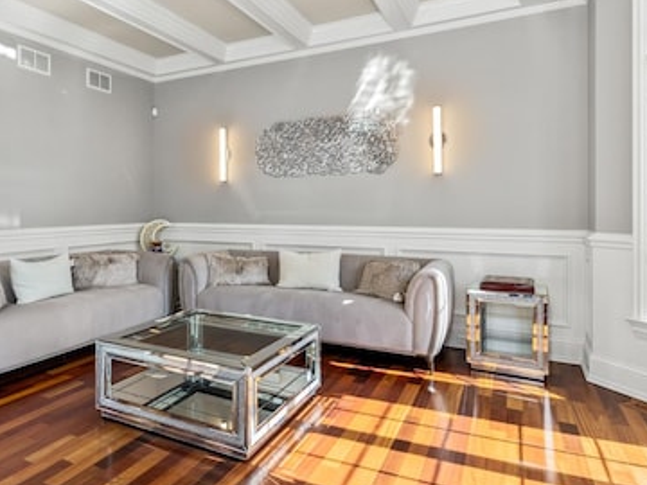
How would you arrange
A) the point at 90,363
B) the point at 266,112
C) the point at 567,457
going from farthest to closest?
the point at 266,112, the point at 90,363, the point at 567,457

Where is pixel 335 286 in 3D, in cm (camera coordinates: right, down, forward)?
(6, 36, 448)

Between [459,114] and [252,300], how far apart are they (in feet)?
7.58

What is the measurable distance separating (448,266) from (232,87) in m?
2.79

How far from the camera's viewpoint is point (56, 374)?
3.41 meters

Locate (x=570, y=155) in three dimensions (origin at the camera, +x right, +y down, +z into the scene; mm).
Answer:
(1790, -673, 4255)

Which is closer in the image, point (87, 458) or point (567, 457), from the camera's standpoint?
point (87, 458)

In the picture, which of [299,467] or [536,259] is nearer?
[299,467]

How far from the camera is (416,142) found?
4.65 meters

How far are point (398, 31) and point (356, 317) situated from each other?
248 centimetres

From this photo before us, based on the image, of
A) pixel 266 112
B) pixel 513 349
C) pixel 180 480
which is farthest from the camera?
pixel 266 112

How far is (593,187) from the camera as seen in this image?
3.94 m

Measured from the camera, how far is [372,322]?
3950 millimetres

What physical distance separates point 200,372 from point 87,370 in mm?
1437

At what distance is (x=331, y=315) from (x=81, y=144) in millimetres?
2873

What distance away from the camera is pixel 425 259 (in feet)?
14.7

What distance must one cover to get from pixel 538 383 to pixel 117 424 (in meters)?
2.72

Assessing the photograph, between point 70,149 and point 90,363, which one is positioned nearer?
point 90,363

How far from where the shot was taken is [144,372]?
3.33m

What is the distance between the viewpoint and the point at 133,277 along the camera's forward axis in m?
4.48

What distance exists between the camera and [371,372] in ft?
12.7

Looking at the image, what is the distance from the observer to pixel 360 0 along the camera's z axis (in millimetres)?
4193

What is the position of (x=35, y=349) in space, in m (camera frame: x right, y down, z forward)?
(-1.94, 0.73, 3.24)
